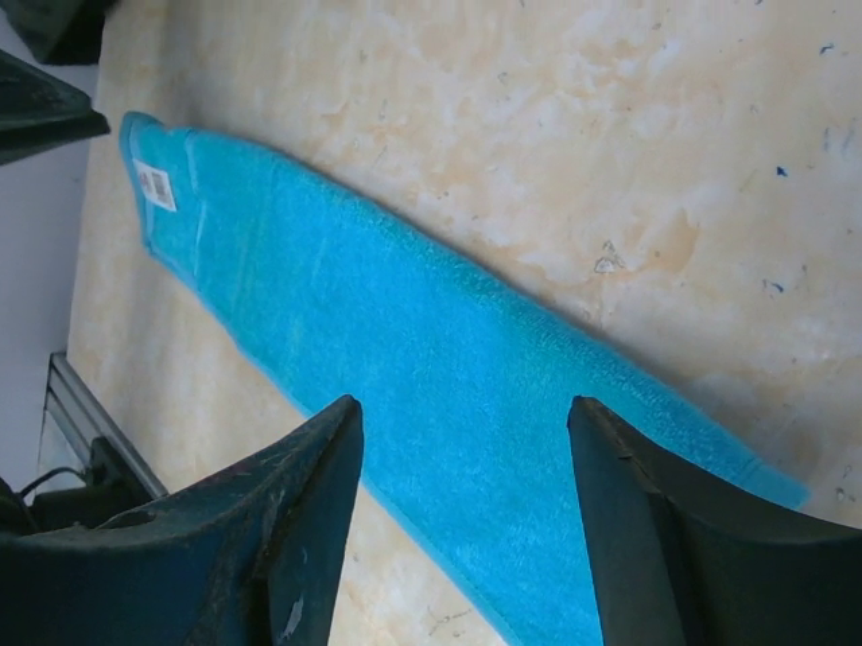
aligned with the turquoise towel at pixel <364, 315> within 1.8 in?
No.
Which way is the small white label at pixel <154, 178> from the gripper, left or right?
Left.
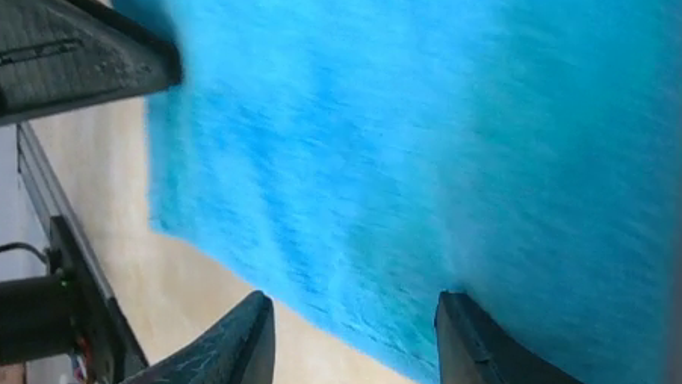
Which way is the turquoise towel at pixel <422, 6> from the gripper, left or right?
Right.
